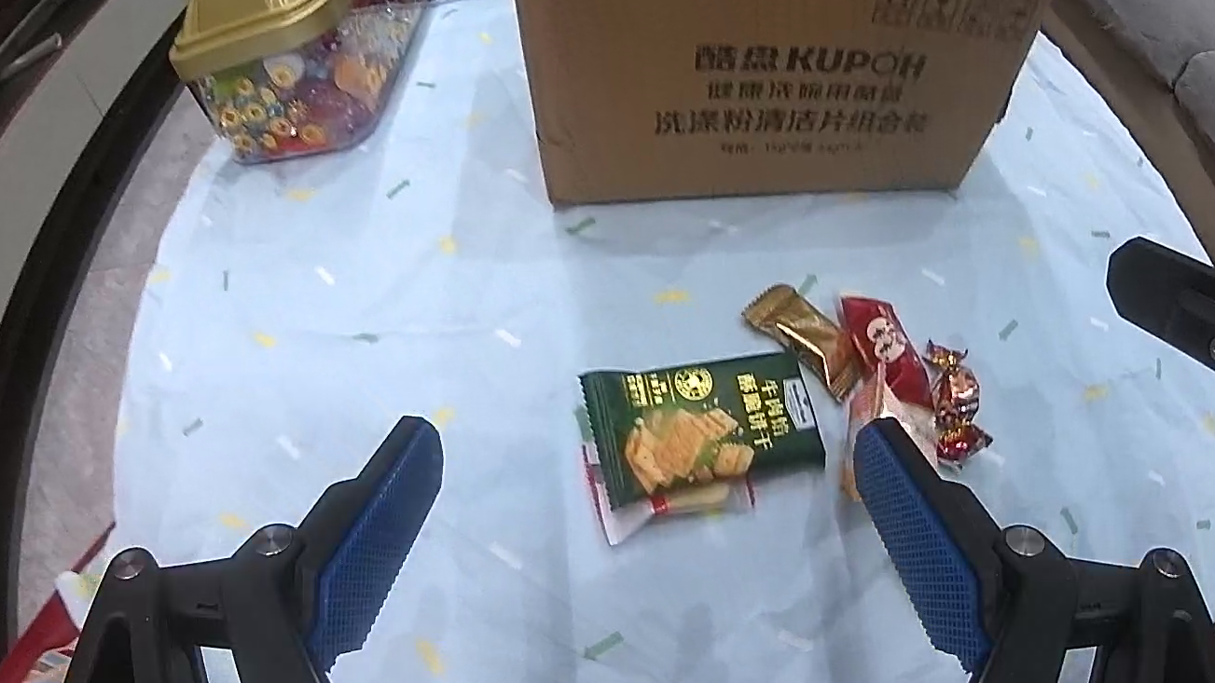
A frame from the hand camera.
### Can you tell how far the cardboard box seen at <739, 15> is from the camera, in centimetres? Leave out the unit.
20.0

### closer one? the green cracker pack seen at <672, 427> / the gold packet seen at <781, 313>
green cracker pack

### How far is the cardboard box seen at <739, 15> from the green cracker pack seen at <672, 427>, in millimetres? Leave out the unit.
156

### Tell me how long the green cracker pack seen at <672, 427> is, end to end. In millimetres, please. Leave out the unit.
83

